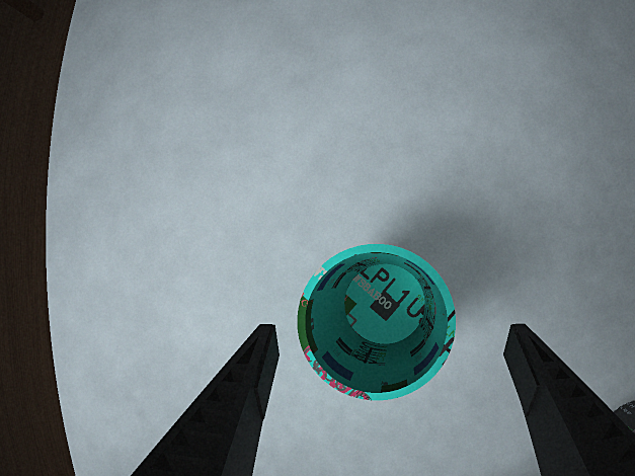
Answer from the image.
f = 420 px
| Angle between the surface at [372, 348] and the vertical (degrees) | 5 deg |
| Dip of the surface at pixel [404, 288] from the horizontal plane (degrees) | 0 deg |
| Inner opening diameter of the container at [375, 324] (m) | 0.069 m |
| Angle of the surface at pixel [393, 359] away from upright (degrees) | 3 deg |
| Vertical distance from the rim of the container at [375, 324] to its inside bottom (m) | 0.109 m |
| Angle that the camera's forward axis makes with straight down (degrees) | 12 deg |
